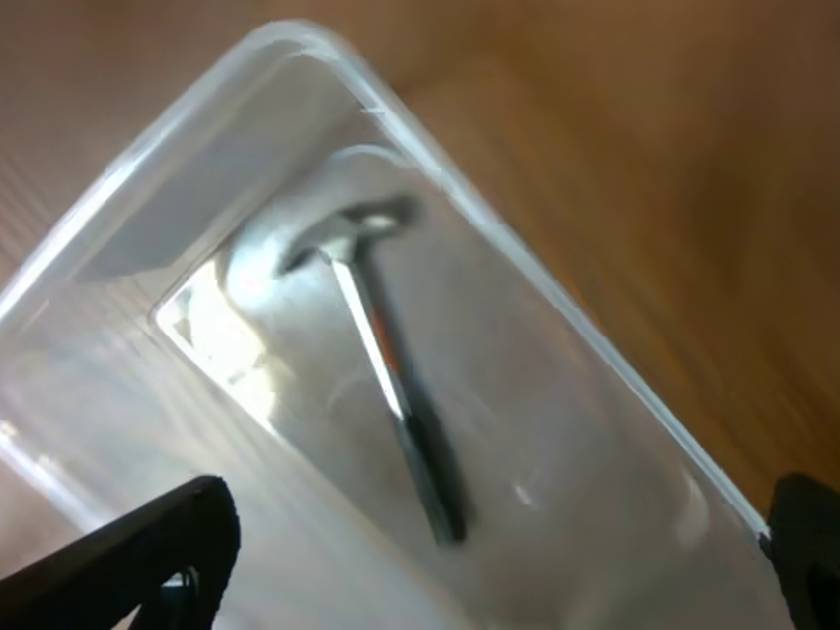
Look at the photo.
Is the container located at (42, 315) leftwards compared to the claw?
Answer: Yes
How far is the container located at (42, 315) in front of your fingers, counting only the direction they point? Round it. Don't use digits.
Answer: Twenty centimetres
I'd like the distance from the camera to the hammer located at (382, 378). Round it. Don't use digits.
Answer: Thirty centimetres
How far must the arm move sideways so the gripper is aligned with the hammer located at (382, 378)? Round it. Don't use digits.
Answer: Six centimetres left
